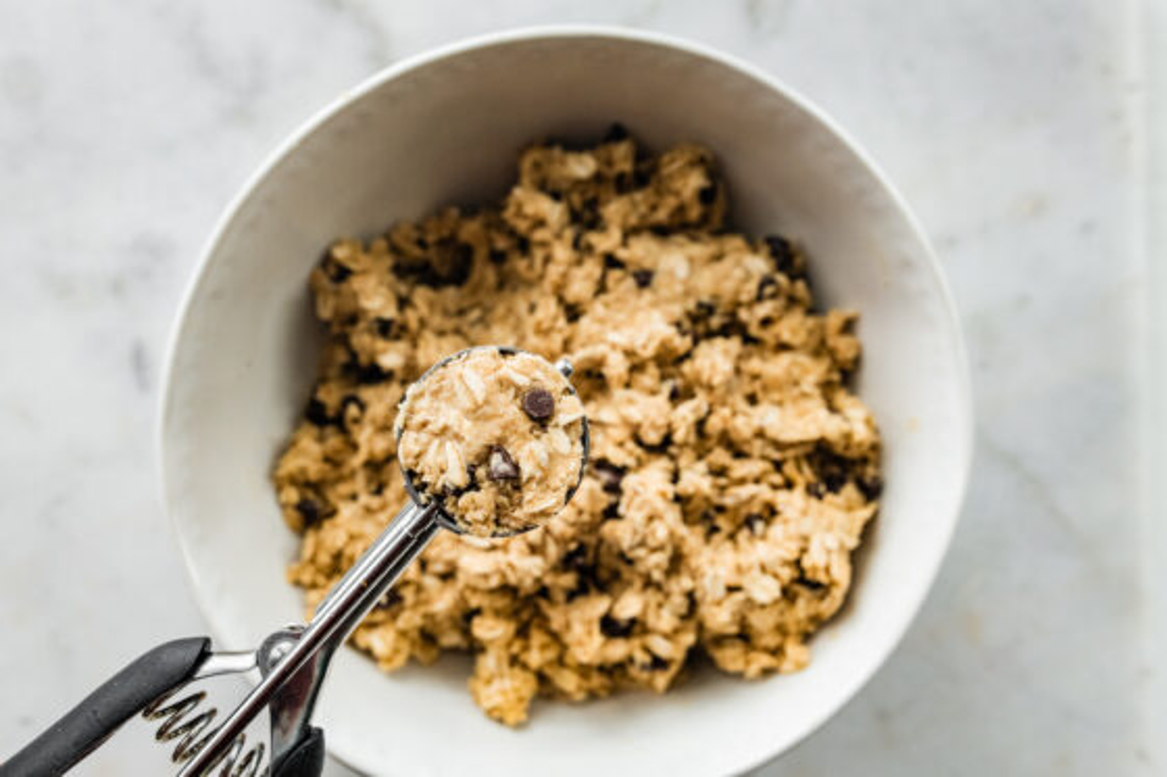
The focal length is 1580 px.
How far is the metal spring at pixel (201, 732) away from the oatmeal cookie dough at pixel (663, 419)? No need to be exact. Spell it out.
Fifteen centimetres

Could you estimate how far the oatmeal cookie dough at pixel (663, 419) is from the camera? No need to be exact. Spell it out.
Forty-five centimetres

Report the depth difference of the surface at (988, 232) with respect to the metal spring at pixel (201, 732). No need to be exact. Spell it out.
Eight centimetres

Estimate the distance from the camera to the surface at (544, 136). No need to be exact. Spell it out.
Forty-seven centimetres

Does the surface at (11, 236) sit beyond the 90 centimetres mark from the camera? Yes or no?
No

Is the camera more than 30 centimetres away from the surface at (359, 34)? Yes or no?
Yes

How much is the distance from the surface at (359, 34) to the surface at (988, 232)? No need to be exact. Spell it out.
Twenty-one centimetres

Quick check: how far is the surface at (544, 136) from the surface at (11, 236)? No need to be exact. Spell it out.
Seventeen centimetres

